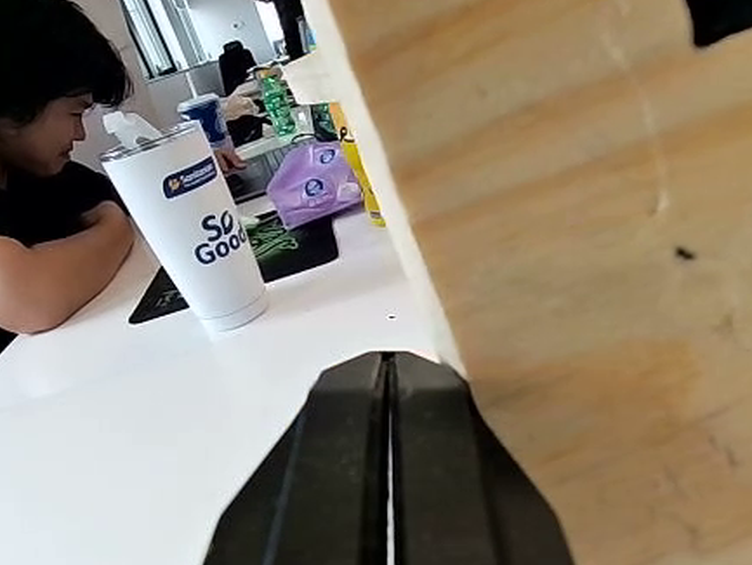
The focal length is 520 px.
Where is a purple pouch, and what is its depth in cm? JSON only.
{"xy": [311, 185], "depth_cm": 66.3}
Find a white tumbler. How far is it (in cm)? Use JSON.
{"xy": [169, 179], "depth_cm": 41.4}
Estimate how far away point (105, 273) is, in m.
0.718
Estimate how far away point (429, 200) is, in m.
0.075
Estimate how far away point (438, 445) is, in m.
0.068
